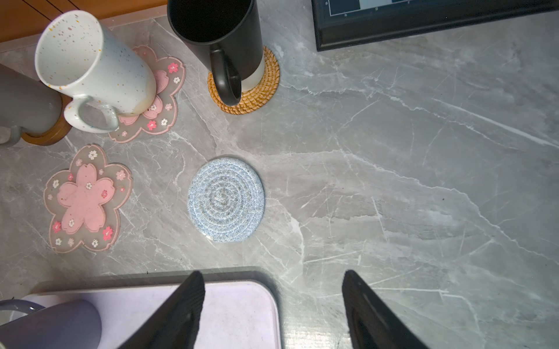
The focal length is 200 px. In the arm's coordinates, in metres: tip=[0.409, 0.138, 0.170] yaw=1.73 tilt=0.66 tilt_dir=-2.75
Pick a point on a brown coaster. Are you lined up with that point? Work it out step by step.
Brown coaster: at (255, 97)
Spot straight below the gripper: (292, 234)
Offset right in the image ≈ -0.048 m
Offset up in the image ≈ 0.174 m
Image right, in the arm's axes = (cos(yaw), sin(yaw)) = (cos(1.73), sin(1.73)) = (-0.159, 0.987)
Image up, in the arm's axes = (-sin(yaw), cos(yaw)) = (-0.987, -0.159)
Move = offset right × image right + offset up × image up = -0.048 × (-0.159, 0.987) + 0.174 × (-0.987, -0.159) = (-0.164, -0.075) m
New position = tip + move = (0.409, 0.138) + (-0.164, -0.075) = (0.245, 0.063) m
Distance to move = √((-0.164)² + (-0.075)²) = 0.180 m
Lined up (within 0.02 m)? 0.180 ≥ 0.02, so no
